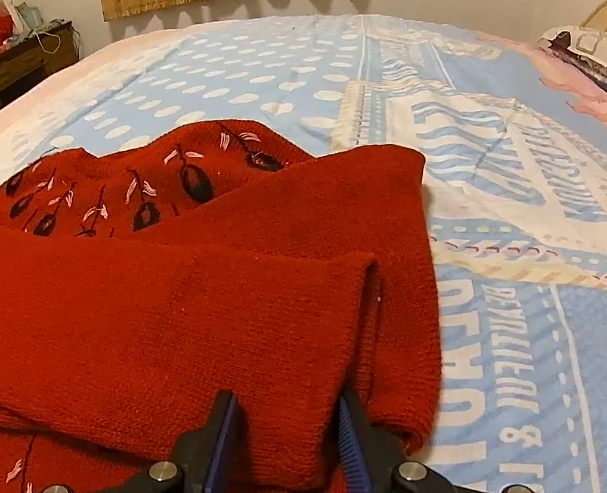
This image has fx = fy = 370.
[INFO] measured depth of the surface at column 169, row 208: 0.220 m
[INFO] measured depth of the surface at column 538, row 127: 0.332 m
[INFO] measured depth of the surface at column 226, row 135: 0.244 m
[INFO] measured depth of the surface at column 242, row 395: 0.110 m
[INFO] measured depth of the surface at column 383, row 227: 0.164 m
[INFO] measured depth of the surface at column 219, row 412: 0.092 m
